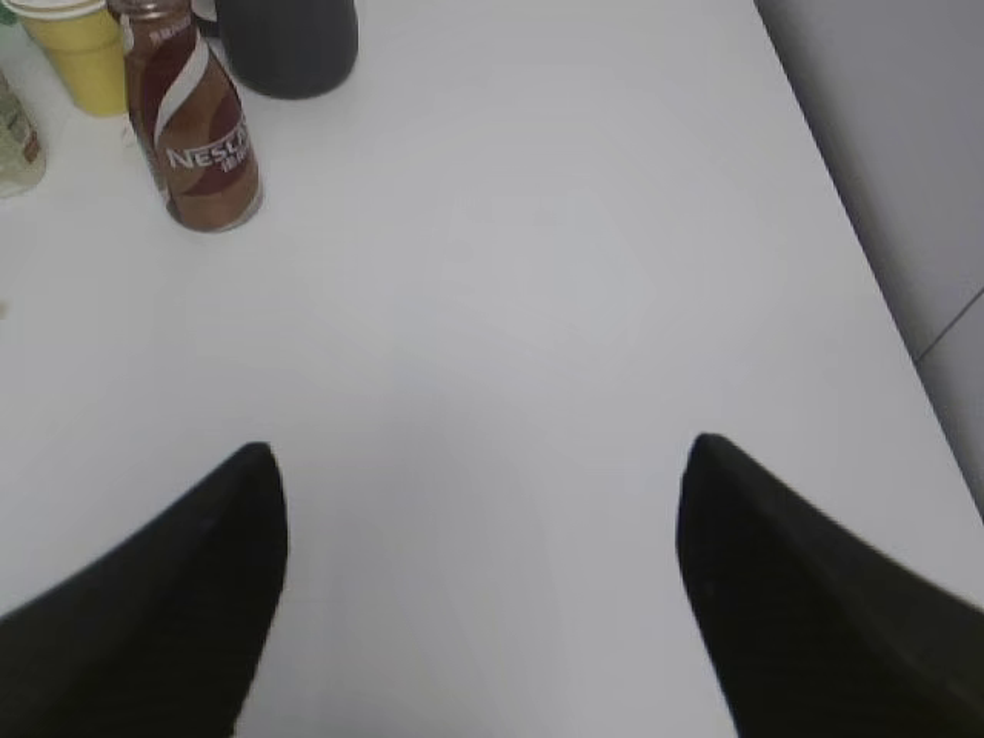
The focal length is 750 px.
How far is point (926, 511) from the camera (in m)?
0.369
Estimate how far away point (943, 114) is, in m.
0.434
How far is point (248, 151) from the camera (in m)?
0.422
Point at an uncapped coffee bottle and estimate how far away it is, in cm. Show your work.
Location: (194, 136)
Endpoints: (133, 124), (238, 96)
Span in pixels = √((238 - 133)² + (124 - 96)²) = 109 px
Real span ≈ 5.4 cm
Depth = focal length × real span / span in pixels = 750 × 5.4 / 109 = 37.2 cm
